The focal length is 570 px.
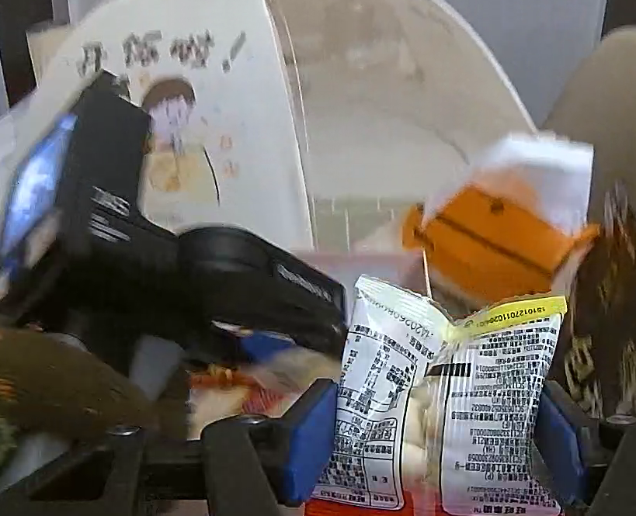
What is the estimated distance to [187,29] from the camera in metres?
0.496

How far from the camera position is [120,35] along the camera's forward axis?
1.674 ft

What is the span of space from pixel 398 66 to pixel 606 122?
1.791ft

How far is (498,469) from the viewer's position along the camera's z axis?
0.114 metres

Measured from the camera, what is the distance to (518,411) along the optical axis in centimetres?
11.4

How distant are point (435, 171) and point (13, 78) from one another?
139.14 inches

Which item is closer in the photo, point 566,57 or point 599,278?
point 599,278

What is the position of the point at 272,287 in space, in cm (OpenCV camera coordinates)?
(-1.8, 1.1, 22.7)

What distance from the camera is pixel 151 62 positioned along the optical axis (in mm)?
495

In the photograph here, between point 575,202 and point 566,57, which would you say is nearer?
point 575,202

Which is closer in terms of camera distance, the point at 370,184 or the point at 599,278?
the point at 599,278

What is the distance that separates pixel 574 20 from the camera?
181.7cm

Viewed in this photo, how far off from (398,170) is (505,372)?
567 mm

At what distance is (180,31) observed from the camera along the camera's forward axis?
496 millimetres

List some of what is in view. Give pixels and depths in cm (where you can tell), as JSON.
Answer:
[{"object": "white snack packet", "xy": [452, 399], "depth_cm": 12.1}, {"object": "pink-rimmed box", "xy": [372, 264]}]

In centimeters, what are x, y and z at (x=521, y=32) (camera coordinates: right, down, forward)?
(70.2, -81.7, 186.5)

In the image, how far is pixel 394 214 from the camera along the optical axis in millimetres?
584

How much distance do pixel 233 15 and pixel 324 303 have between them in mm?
350
